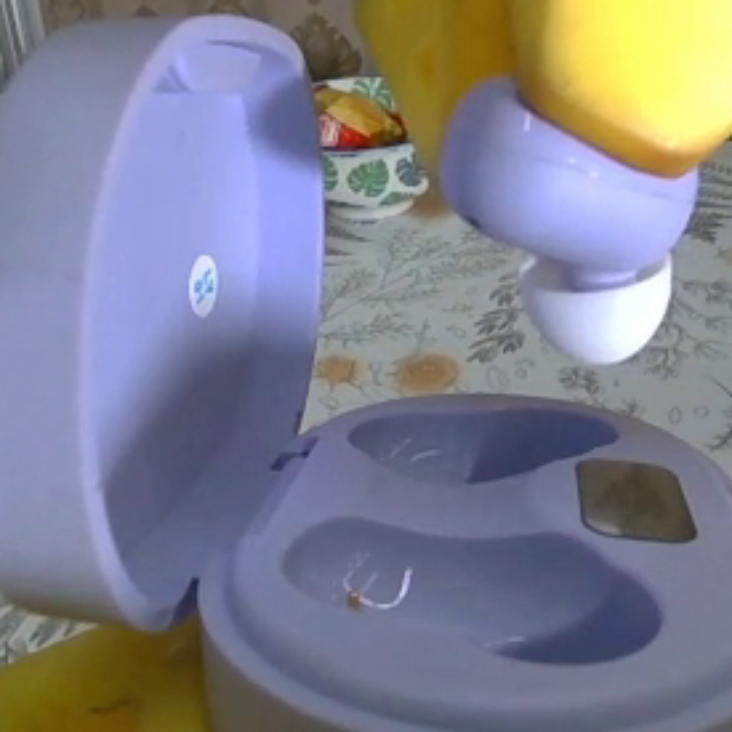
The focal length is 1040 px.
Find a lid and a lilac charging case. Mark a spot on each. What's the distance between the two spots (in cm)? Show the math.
Lid: at (137, 248), depth ≈ 7.2 cm
Lilac charging case: at (496, 618), depth ≈ 6.8 cm
Difference in the image plane ≈ 3.5 cm
Depth difference = 7.2 - 6.8 = 0.4 cm
Straight-line distance = √(difference in the image plane² + depth difference²) = √(3.5² + 0.4²) = 3.5 cm
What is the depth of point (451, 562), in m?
0.071
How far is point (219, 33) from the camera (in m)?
0.071
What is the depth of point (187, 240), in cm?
8.1
